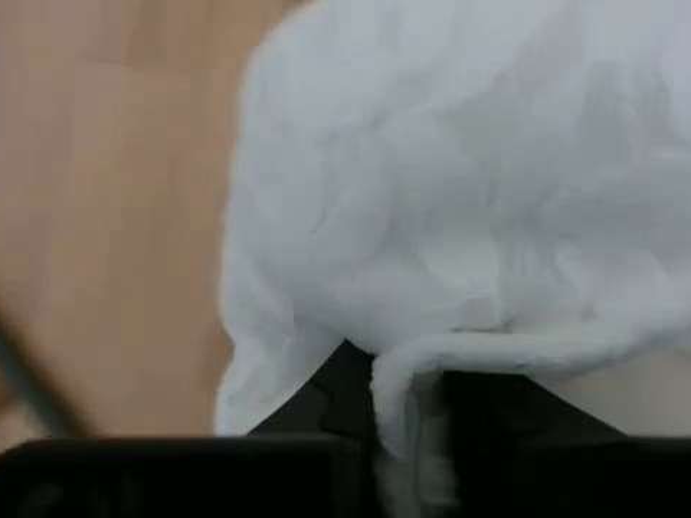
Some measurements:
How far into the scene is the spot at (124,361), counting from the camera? 15.7 centimeters from the camera.
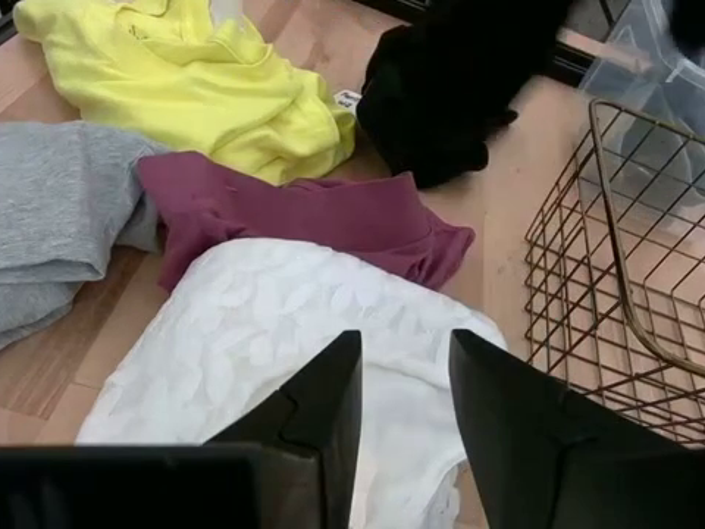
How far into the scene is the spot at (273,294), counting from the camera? 22.0 centimeters from the camera.
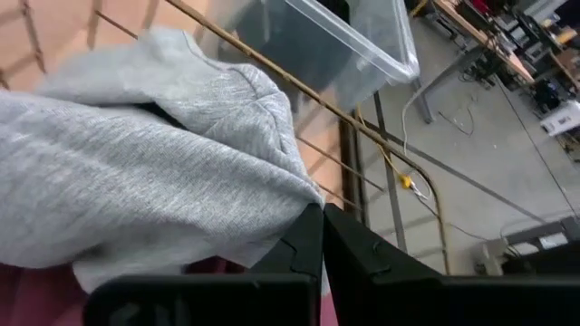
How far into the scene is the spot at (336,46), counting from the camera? 21.2 centimeters from the camera.
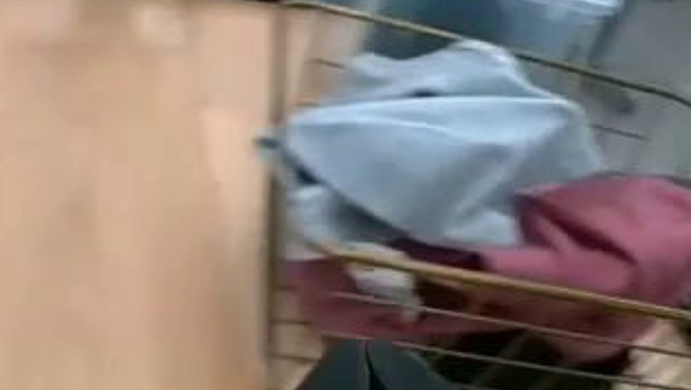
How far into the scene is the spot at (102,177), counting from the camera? 43.1 centimeters from the camera.
